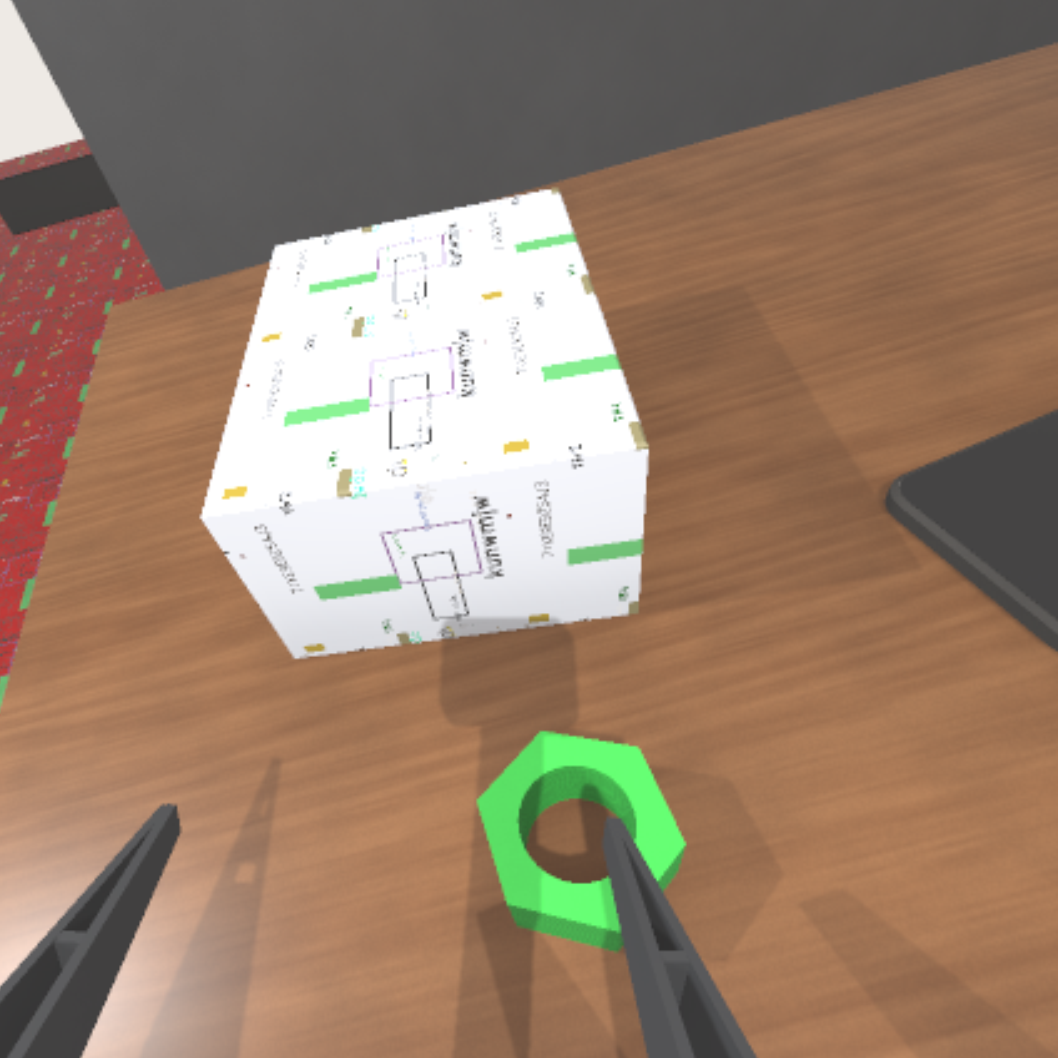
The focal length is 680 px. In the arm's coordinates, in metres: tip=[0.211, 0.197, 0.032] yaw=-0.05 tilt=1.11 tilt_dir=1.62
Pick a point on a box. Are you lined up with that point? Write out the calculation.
Box: pixel (432, 435)
Where the gripper would land if it went straight down: (439, 891)
Offset right in the image ≈ 0.008 m
Offset up in the image ≈ 0.086 m
Image right, in the arm's axes = (cos(yaw), sin(yaw)) = (cos(-0.05), sin(-0.05)) = (0.999, -0.050)
Image up, in the arm's axes = (-sin(yaw), cos(yaw)) = (0.050, 0.999)
Move = offset right × image right + offset up × image up = 0.008 × (0.999, -0.050) + 0.086 × (0.050, 0.999) = (0.012, 0.086) m
Goal = tip + move = (0.211, 0.197) + (0.012, 0.086) = (0.223, 0.283) m
Length of the move = √(0.012² + 0.086²) = 0.087 m
Lined up (within 0.02 m)? 0.087 ≥ 0.02, so no
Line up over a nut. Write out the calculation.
Nut: pixel (557, 782)
Where the gripper would land if it went straight down: (439, 891)
Offset right in the image ≈ 0.030 m
Offset up in the image ≈ 0.021 m
Image right, in the arm's axes = (cos(yaw), sin(yaw)) = (cos(-0.05), sin(-0.05)) = (0.999, -0.050)
Image up, in the arm's axes = (-sin(yaw), cos(yaw)) = (0.050, 0.999)
Move = offset right × image right + offset up × image up = 0.030 × (0.999, -0.050) + 0.021 × (0.050, 0.999) = (0.031, 0.019) m
Goal = tip + move = (0.211, 0.197) + (0.031, 0.019) = (0.242, 0.216) m
Length of the move = √(0.031² + 0.019²) = 0.036 m
Lined up before moving (within 0.02 m)? 0.036 ≥ 0.02, so no
